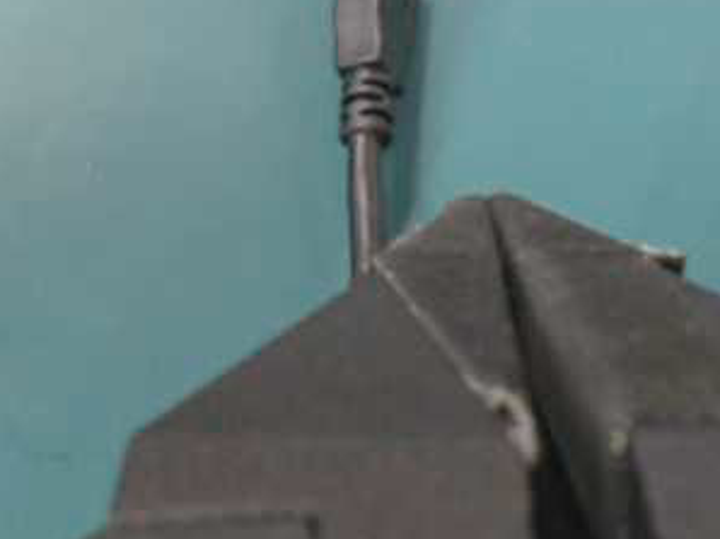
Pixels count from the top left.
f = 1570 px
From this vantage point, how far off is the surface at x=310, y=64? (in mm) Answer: Around 253 millimetres.
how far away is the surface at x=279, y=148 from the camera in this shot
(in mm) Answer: 245 millimetres.
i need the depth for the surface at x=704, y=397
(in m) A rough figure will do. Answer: Somewhere near 0.09 metres.
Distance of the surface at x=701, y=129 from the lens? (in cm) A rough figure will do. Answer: It's roughly 26 centimetres from the lens.
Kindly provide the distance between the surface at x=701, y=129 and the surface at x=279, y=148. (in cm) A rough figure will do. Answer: That's roughly 7 centimetres.
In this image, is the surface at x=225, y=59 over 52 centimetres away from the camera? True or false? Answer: False.
